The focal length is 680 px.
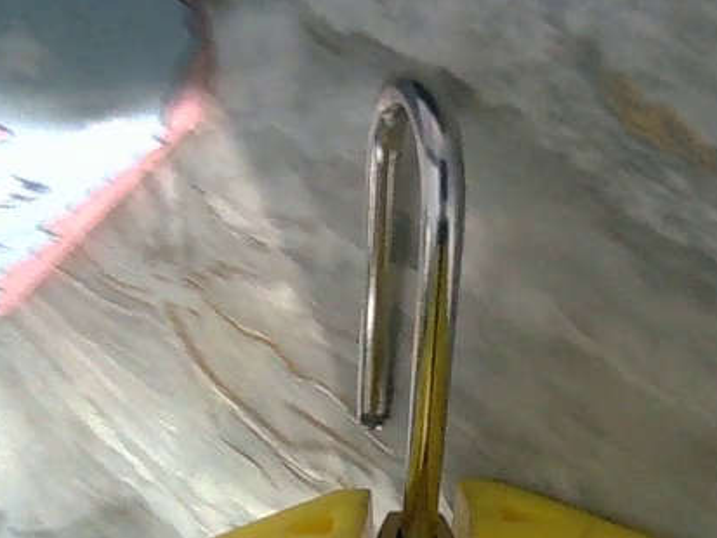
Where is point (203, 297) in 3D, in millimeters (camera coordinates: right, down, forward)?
(-29, 5, 132)

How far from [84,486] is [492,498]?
176 millimetres

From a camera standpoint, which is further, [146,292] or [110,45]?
[146,292]

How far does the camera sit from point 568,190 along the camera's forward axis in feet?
0.23

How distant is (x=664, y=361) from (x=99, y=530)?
20.4cm

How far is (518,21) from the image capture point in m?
0.07

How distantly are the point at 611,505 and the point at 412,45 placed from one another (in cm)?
5.8

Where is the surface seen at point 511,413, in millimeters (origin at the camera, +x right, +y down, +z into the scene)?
(19, 18, 83)

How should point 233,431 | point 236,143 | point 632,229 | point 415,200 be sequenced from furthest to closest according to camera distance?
point 233,431
point 236,143
point 415,200
point 632,229

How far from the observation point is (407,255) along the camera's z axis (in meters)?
0.09

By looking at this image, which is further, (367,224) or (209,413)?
(209,413)

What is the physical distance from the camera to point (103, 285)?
0.17m

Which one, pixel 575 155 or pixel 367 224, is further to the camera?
pixel 367 224

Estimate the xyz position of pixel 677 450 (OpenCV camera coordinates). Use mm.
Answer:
(33, 19, 68)

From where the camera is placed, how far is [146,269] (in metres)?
0.15

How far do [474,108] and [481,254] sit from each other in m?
0.02

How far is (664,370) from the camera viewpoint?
0.07m

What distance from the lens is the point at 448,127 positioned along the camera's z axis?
0.228ft

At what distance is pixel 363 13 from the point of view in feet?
0.28

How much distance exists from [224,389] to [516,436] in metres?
0.07

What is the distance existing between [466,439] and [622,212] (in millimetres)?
40

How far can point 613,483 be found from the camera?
75 millimetres

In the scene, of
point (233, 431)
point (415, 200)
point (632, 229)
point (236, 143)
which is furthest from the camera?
point (233, 431)
